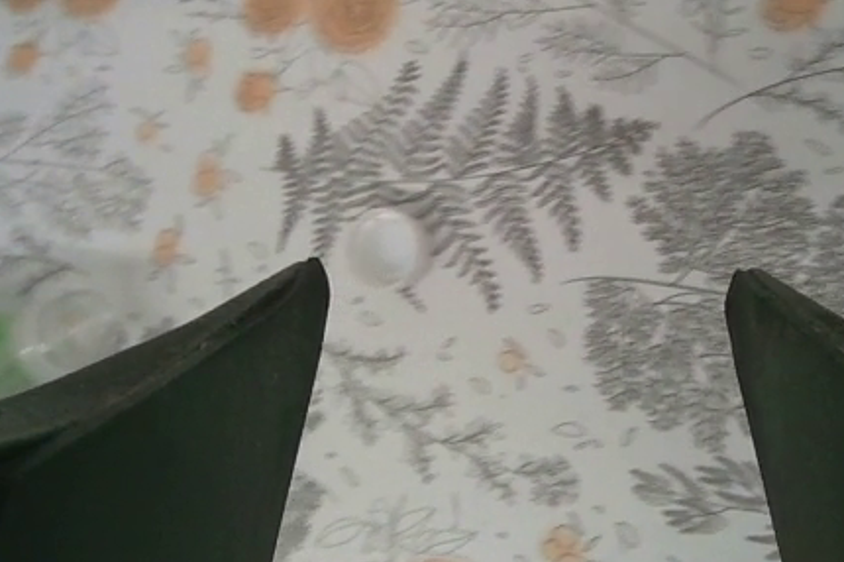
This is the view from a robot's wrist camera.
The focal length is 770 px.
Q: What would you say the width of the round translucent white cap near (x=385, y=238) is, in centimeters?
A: Somewhere near 3.0 cm.
